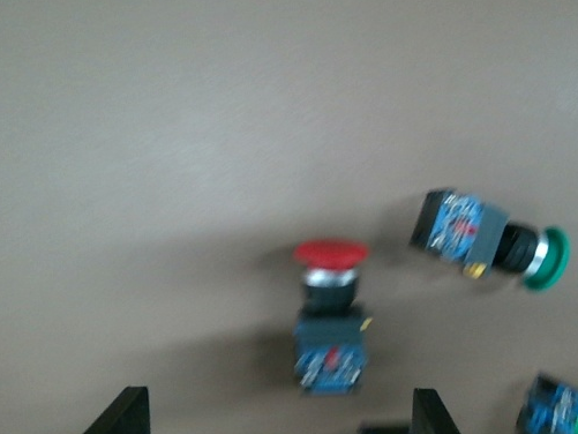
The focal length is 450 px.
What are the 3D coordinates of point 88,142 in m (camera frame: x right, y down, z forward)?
(-0.108, -0.040, 0.247)

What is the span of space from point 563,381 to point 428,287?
4.37 inches

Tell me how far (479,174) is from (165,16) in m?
0.199

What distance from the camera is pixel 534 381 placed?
27.1 cm

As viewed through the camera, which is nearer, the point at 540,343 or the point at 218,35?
the point at 218,35

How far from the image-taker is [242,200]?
0.254 m

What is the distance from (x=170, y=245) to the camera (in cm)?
25.2

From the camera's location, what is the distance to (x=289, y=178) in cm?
25.5

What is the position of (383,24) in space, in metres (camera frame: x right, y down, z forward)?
(0.054, -0.110, 0.255)

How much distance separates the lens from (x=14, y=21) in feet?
0.795

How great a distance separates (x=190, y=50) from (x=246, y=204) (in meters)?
0.090

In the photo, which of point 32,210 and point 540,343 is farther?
point 540,343

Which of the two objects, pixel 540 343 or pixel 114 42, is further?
pixel 540 343

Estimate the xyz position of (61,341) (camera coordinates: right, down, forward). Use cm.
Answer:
(-12.6, 6.9, 25.0)

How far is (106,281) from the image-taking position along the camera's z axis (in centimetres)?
25.1

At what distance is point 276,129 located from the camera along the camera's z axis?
0.832 feet

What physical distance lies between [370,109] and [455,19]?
0.239 feet

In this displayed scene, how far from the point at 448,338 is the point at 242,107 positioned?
7.20 inches

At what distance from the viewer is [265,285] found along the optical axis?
10.11 inches

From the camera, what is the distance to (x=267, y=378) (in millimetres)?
259

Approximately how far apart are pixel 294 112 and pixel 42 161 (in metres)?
0.139
